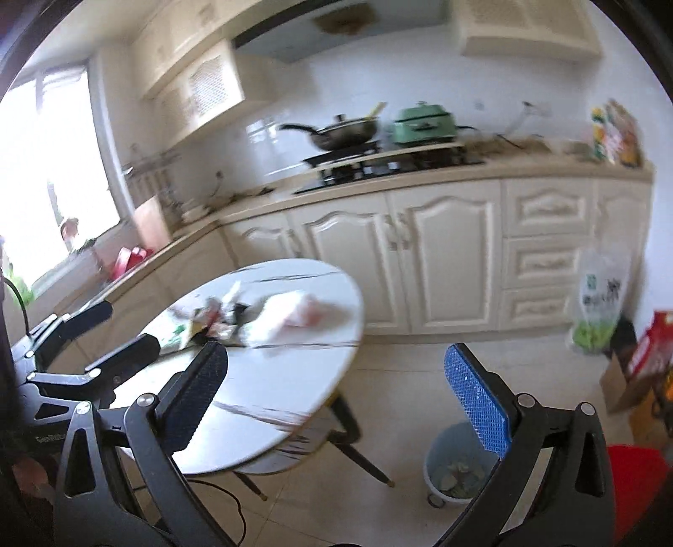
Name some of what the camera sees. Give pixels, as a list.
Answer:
- thin black cable (20,302)

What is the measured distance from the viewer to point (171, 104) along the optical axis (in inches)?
44.38

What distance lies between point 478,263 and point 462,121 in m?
0.762

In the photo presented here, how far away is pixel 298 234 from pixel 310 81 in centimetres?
91.8

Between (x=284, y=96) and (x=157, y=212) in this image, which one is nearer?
(x=157, y=212)

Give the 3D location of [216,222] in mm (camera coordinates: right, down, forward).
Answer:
(-559, -232, 1130)

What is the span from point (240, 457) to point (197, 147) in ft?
6.433

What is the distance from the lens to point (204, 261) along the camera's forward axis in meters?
1.062

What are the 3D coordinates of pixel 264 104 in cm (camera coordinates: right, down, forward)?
(-40.4, -97.0, 124.4)

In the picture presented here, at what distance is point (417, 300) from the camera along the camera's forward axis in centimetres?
102.3

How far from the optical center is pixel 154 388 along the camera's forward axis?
330 mm

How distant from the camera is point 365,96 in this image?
3.708 feet

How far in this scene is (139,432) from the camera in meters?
0.050

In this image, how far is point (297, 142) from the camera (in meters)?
1.379

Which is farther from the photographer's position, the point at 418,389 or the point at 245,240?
the point at 245,240

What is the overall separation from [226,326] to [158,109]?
5.569ft

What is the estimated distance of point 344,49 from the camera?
100.9 cm
